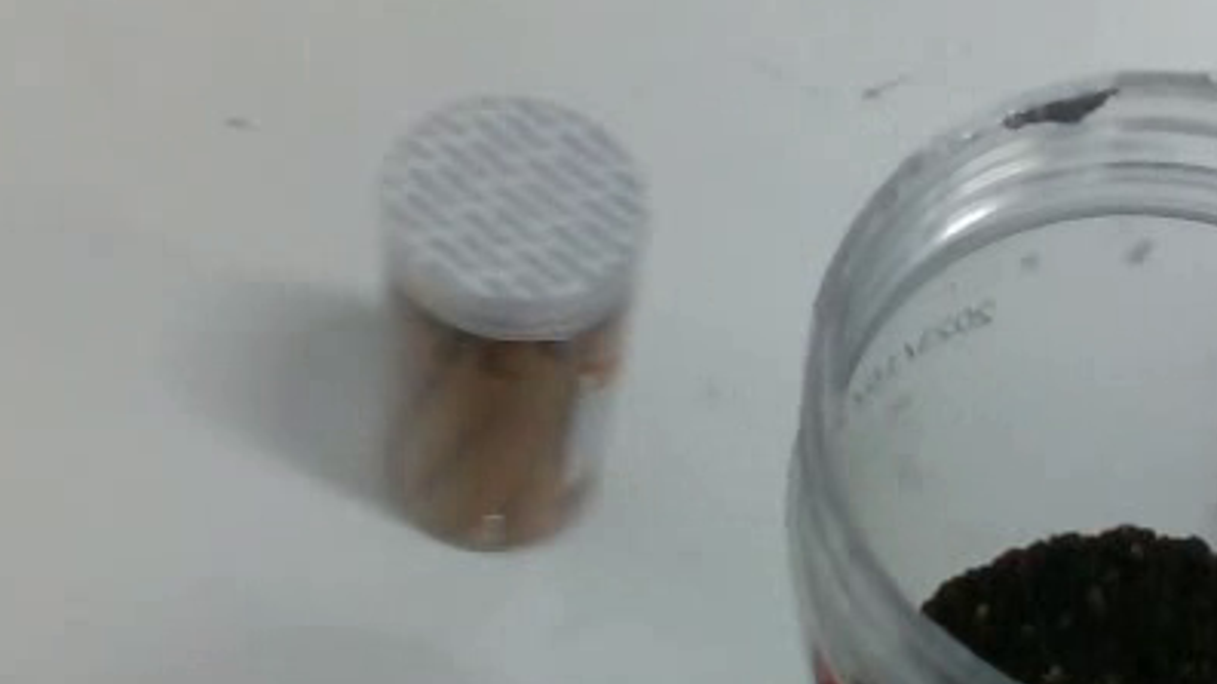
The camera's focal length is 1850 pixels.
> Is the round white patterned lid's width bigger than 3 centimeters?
Yes.
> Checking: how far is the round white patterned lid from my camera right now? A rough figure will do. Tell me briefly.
The z-distance from the camera to the round white patterned lid is 44 centimeters.
